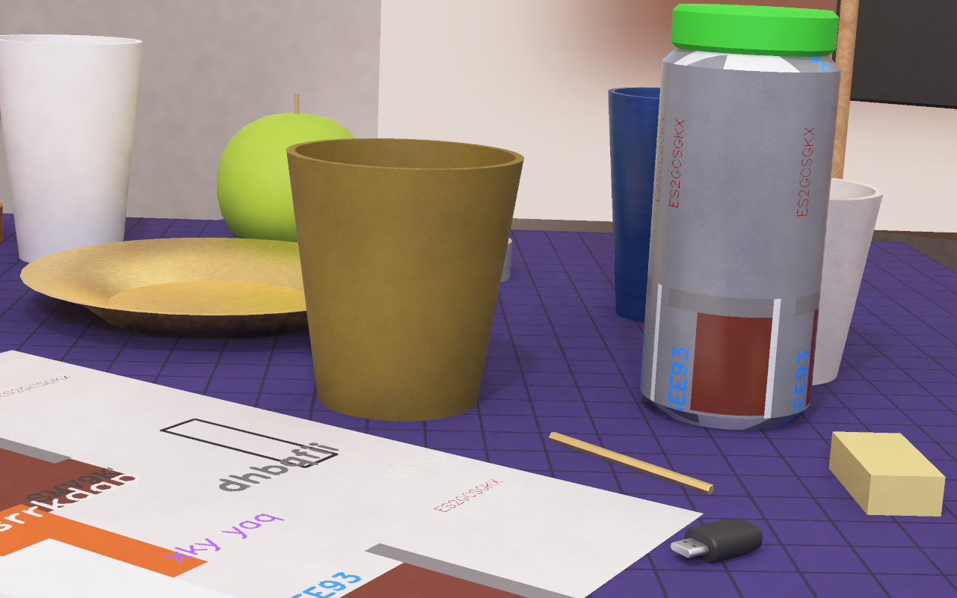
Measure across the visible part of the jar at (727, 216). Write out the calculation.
Physical span ≈ 6.1 cm
Opposite edges: (652, 211), (826, 223)
Span in the image = sqrt((826 - 652)^2 + (223 - 211)^2) = 174 px
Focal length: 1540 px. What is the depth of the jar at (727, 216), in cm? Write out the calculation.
Distance = focal length * physical span / span in the image = 1540 * 6.1 / 174 = 54.0 cm
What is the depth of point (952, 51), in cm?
231.7
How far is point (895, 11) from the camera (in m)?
2.34
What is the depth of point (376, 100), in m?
5.70
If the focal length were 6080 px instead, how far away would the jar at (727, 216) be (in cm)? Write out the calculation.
Distance = focal length * physical span / span in the image = 6080 * 6.1 / 174 = 213.1 cm
